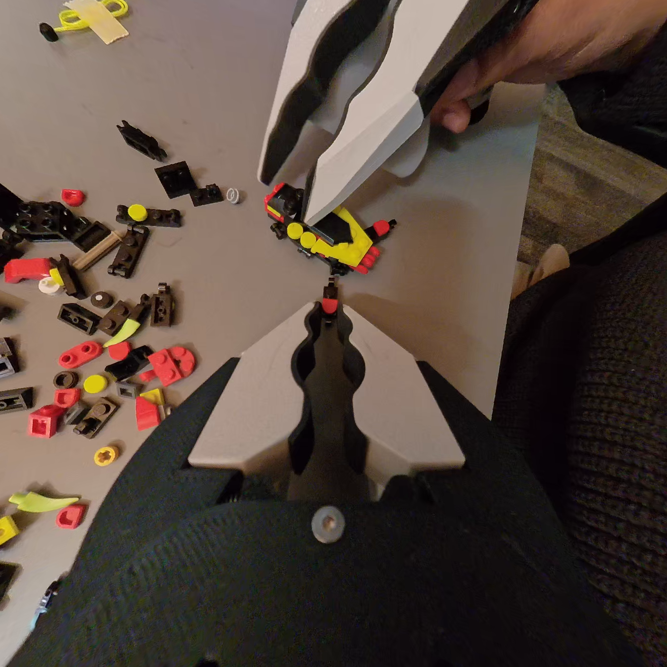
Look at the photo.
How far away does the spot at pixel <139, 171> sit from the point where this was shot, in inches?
The z-distance from the camera to the spot at pixel <139, 171> is 6.0 in.

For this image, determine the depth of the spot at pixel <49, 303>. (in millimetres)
The depth of the spot at pixel <49, 303> is 129 mm.

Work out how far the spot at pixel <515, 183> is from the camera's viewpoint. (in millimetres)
The distance between the lens and the spot at pixel <515, 183> is 208 mm.

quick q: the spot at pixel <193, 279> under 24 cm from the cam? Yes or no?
Yes.

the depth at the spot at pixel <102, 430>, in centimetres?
The camera is separated from the spot at pixel <102, 430> by 12.2 cm.

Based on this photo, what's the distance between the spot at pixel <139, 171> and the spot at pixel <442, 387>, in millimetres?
Measured in 3D, the distance from the spot at pixel <139, 171> to the spot at pixel <442, 387> is 186 mm.

